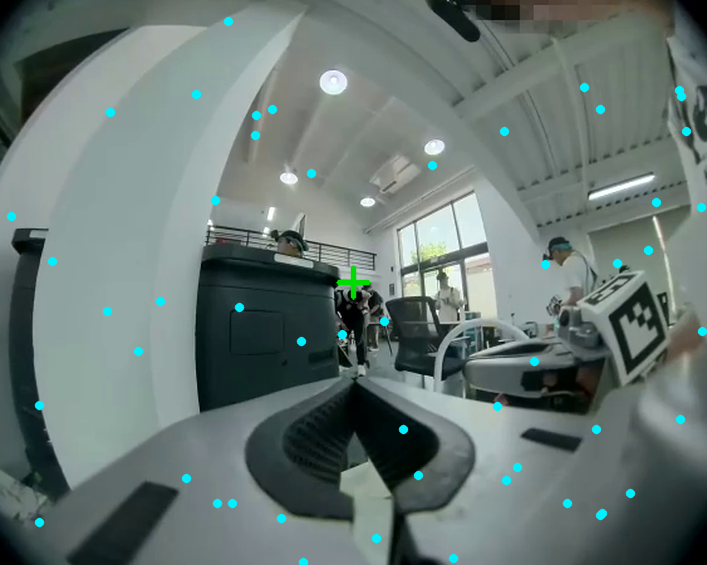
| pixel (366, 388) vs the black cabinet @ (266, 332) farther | The black cabinet @ (266, 332). |
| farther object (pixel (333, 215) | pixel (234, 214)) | Pixel (333, 215). |
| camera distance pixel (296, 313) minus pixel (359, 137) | -3.6 metres. |
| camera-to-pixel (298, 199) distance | 5.9 metres. |
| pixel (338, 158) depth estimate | 5.0 metres. |
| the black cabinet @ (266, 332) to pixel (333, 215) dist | 6.6 metres. |
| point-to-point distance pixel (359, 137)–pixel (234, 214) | 4.3 metres. |
